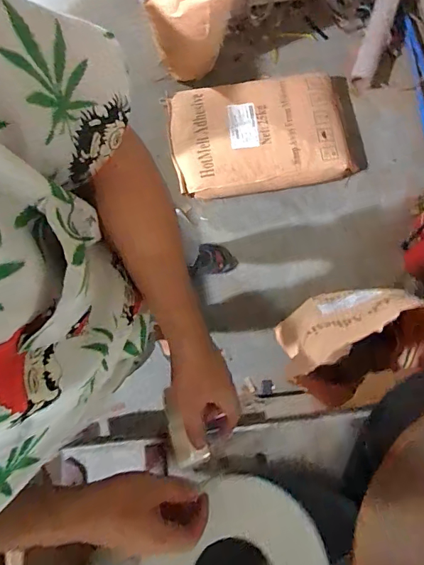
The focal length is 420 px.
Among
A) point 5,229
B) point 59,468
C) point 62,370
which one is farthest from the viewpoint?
point 59,468

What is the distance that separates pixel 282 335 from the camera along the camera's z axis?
1.44 meters

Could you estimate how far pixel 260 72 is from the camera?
1.59 metres

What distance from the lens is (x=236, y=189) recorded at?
148.8 cm

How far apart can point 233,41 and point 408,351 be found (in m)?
1.43

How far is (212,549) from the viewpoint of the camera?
0.61 metres

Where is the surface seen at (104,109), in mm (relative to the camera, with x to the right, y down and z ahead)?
(-77, -134, 301)

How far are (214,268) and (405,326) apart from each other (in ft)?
2.19

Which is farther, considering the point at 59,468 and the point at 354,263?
the point at 354,263

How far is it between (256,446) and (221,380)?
0.17 m

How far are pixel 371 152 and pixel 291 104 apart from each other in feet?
1.22

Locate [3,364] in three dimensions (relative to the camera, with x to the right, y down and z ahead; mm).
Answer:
(-119, 42, 271)

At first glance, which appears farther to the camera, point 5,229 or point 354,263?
point 354,263

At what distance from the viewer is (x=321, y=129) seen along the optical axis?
55.36 inches

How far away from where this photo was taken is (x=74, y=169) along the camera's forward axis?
0.999ft

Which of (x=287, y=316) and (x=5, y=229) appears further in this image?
(x=287, y=316)

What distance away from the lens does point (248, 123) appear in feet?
4.74

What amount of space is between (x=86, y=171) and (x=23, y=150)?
0.282ft

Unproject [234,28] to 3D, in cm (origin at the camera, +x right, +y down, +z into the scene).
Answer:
(10.7, -107.8, 157.2)

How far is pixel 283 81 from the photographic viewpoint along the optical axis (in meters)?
1.42

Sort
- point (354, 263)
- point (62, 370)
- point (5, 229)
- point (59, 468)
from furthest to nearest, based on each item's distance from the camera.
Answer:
point (354, 263) → point (59, 468) → point (62, 370) → point (5, 229)

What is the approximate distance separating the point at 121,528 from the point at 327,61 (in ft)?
5.48

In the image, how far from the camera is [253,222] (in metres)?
1.52
